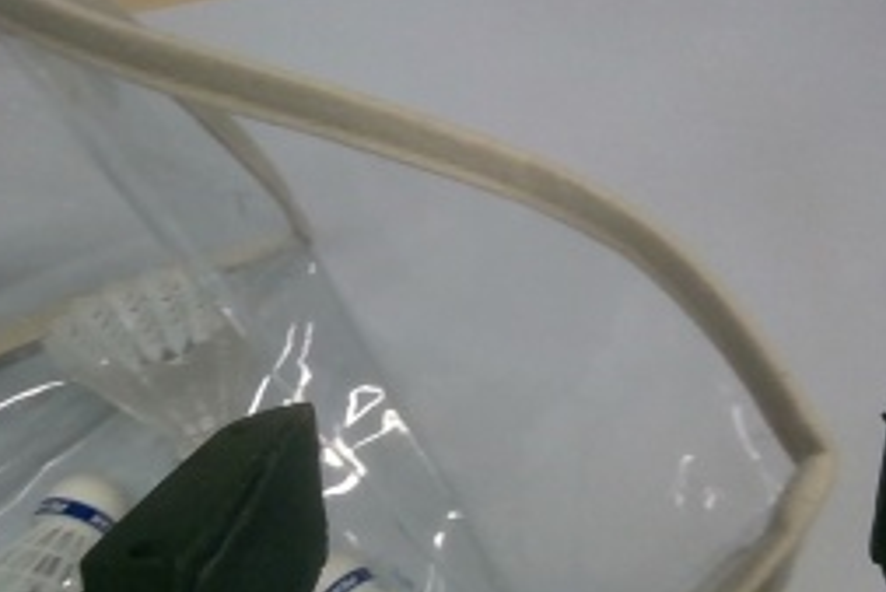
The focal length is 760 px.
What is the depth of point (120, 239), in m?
0.314
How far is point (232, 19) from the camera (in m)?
0.369
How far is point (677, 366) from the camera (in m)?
0.388
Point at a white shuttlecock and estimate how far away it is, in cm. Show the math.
Pixel: (145, 341)
Edges: (119, 408), (207, 290)
Apparent span = sqrt((207 - 119)^2 + (408 - 290)^2) = 147 px
Real span ≈ 4.6 cm
Depth = focal length * real span / apparent span = 760 * 4.6 / 147 = 23.8 cm
